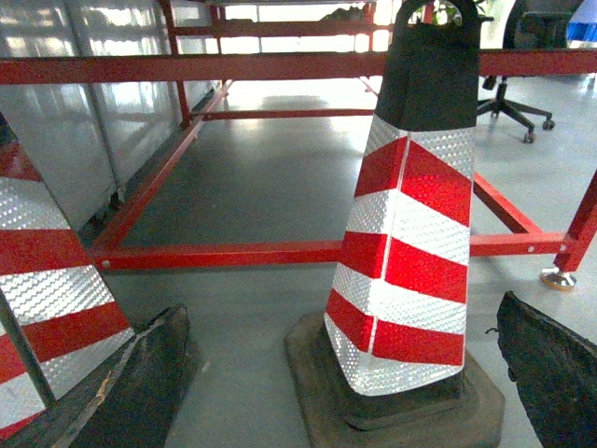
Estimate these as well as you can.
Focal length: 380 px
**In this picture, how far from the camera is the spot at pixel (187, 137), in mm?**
1713 millimetres.

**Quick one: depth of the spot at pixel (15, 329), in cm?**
44.3 centimetres.

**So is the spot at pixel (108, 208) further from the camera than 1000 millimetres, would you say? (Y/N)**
Y.

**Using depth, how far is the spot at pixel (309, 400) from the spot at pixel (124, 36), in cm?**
138.9 centimetres.

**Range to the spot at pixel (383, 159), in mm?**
492 millimetres.

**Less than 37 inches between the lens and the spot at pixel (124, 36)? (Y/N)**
N.

